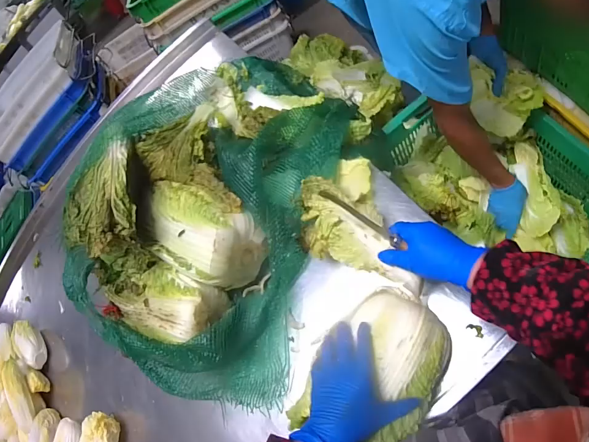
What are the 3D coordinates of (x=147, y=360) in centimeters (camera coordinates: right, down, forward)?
(-23.0, 20.2, 50.4)

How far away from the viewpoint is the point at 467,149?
0.683 meters

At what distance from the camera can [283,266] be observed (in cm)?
59.7

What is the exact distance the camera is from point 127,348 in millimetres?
511

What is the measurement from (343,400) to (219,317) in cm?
27.8

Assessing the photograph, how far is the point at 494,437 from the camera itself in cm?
21.2

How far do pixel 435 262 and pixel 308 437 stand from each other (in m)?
0.241

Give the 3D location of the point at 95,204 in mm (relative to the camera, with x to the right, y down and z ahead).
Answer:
(-324, -21, 541)

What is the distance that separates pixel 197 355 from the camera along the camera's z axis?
521mm

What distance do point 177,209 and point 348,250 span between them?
0.290 m

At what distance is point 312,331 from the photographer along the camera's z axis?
0.592 meters

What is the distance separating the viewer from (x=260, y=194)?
0.600m

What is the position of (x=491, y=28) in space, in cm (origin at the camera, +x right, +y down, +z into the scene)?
(43.2, -45.3, 70.0)

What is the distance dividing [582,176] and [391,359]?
756 millimetres

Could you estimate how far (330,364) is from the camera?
1.391ft

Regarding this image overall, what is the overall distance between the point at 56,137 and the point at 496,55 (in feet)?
5.725

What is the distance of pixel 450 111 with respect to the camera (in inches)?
24.47

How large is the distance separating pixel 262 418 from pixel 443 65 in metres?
0.635
